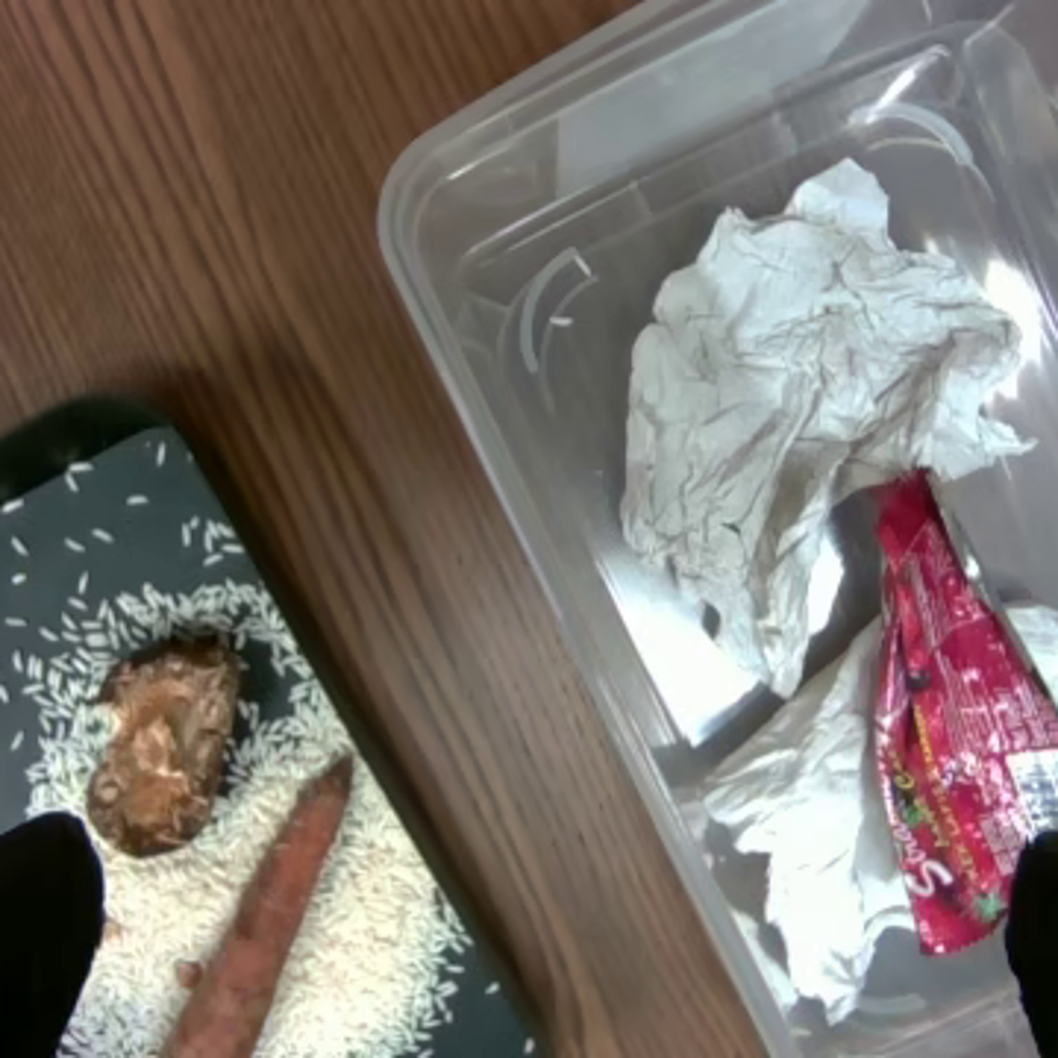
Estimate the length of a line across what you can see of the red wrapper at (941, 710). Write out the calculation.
True size ≈ 4.7 cm
Edges: (877, 727), (1043, 685)
Size in the image = sqrt((1043 - 877)^2 + (727 - 685)^2) = 171 px
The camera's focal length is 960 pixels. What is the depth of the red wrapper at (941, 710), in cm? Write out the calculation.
Distance = focal length * true size / size in the image = 960 * 4.7 / 171 = 26.4 cm
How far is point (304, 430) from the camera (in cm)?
29.5
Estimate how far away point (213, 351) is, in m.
0.291
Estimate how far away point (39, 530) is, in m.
0.292
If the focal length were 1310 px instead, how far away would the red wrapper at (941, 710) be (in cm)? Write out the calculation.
Distance = focal length * true size / size in the image = 1310 * 4.7 / 171 = 36.0 cm
